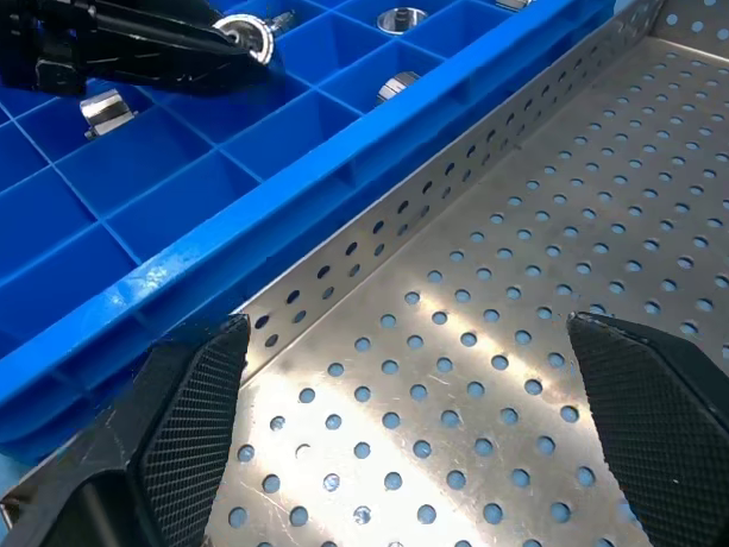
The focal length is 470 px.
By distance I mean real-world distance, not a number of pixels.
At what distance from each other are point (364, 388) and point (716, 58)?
36.0cm

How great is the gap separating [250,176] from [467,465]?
0.16 m

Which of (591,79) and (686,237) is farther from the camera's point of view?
(591,79)

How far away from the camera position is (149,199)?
0.21m

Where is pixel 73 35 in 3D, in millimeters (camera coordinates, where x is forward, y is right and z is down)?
(179, -113, -93)

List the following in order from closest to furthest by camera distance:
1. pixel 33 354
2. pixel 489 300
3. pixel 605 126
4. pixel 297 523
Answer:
1. pixel 33 354
2. pixel 297 523
3. pixel 489 300
4. pixel 605 126

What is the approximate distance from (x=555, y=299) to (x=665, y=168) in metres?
0.13

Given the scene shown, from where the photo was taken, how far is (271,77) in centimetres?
24.8

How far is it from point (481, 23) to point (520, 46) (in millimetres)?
74

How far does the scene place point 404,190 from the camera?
0.23 m

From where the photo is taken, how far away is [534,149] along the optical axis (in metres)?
0.31

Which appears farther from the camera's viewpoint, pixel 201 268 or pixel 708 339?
pixel 708 339

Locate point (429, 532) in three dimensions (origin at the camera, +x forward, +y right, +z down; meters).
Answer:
(0.187, 0.026, 0.103)

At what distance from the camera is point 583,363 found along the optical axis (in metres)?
0.10

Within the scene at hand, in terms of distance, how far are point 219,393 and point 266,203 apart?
10.5 cm

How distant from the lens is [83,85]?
193 mm

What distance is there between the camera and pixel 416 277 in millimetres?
250

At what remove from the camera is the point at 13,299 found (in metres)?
0.19

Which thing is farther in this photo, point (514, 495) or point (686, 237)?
point (686, 237)

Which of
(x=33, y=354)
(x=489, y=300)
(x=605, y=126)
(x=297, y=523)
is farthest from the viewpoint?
(x=605, y=126)

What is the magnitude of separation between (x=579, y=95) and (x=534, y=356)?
210mm

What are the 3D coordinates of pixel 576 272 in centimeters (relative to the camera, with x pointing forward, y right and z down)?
(24.9, 11.2, 0.0)

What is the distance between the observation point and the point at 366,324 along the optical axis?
236mm
